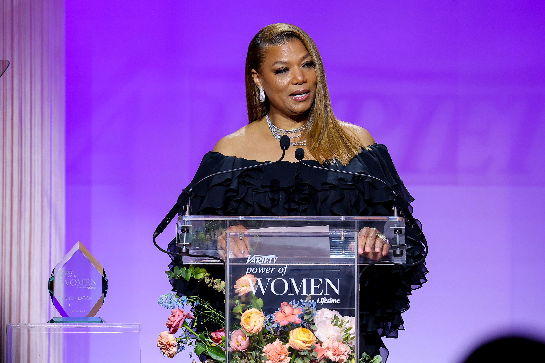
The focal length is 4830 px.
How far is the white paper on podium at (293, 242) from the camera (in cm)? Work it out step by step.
Edges: (249, 244), (329, 242)
True span ≈ 23.2 cm
Span in pixels = √((329 − 249)² + (244 − 242)²) = 80 px
Depth = focal length × true span / span in pixels = 4830 × 23.2 / 80 = 1400.7 cm
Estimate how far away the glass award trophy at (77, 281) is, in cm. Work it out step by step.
Edges: (77, 241), (77, 320)
True span ≈ 23.6 cm
Span in pixels = 320 − 241 = 79 px
Depth = focal length × true span / span in pixels = 4830 × 23.6 / 79 = 1442.9 cm
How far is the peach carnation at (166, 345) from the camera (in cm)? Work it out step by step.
Edges: (167, 330), (167, 356)
True span ≈ 7.6 cm
Span in pixels = 356 − 330 = 26 px
Depth = focal length × true span / span in pixels = 4830 × 7.6 / 26 = 1411.8 cm
